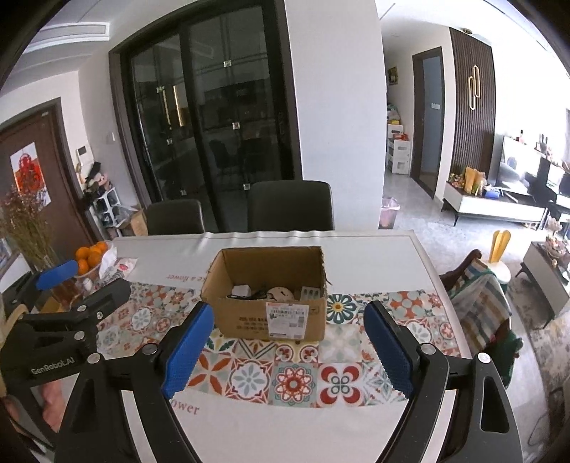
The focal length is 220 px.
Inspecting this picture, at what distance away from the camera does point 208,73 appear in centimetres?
117.5

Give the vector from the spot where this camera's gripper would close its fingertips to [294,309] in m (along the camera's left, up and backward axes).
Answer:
(-0.009, -0.076, -0.246)

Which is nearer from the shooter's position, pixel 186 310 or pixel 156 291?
pixel 186 310

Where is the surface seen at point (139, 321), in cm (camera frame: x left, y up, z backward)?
(44.3, -22.4, -51.3)

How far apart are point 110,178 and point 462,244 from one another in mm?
3642

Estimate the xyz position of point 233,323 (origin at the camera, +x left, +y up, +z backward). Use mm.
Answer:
(113, -162, -426)

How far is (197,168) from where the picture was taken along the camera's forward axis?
1690 mm

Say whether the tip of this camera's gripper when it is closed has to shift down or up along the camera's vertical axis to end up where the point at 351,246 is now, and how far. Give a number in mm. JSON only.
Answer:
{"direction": "up", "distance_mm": 32}

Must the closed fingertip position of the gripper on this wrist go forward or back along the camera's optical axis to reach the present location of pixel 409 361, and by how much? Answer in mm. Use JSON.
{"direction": "back", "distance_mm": 59}

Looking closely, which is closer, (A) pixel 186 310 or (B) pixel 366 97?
(A) pixel 186 310

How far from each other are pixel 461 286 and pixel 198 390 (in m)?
0.74

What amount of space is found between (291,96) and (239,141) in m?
0.54

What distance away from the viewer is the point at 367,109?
3.858ft

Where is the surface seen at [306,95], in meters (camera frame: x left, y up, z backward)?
(-0.114, 0.962, -1.171)

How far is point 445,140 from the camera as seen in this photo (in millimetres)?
1909

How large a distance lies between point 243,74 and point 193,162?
844 mm

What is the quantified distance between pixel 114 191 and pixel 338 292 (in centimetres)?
230.9

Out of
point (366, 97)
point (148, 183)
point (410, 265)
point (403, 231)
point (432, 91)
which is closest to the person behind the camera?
point (410, 265)

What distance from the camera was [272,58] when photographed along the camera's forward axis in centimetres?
108.1

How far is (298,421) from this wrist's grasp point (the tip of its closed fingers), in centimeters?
33.7

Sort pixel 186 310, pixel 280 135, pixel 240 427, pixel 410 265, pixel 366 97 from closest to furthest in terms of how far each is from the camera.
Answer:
pixel 240 427 < pixel 186 310 < pixel 410 265 < pixel 366 97 < pixel 280 135

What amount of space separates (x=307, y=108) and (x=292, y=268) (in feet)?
3.89

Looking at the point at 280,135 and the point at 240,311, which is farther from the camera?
the point at 280,135

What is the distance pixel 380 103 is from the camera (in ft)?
3.72

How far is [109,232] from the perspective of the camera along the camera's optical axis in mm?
1750

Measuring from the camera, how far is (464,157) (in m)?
1.81

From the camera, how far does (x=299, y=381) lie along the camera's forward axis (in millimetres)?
376
